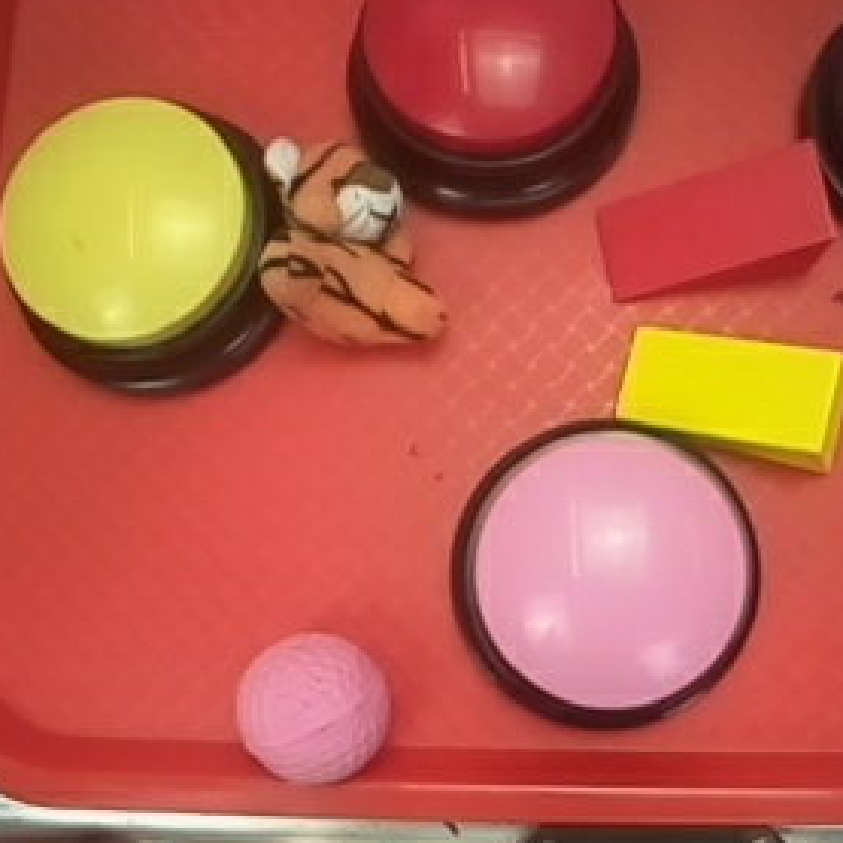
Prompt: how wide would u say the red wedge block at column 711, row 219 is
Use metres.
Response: About 0.033 m.

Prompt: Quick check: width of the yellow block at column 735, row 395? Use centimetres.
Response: About 3.2 cm.

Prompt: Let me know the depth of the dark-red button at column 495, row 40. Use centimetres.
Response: About 27.4 cm.

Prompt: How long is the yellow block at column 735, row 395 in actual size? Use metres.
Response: About 0.063 m.

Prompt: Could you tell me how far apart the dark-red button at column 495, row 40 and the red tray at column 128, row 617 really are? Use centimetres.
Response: About 19.7 cm.

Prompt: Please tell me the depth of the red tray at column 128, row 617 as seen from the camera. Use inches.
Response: About 11.6 in.

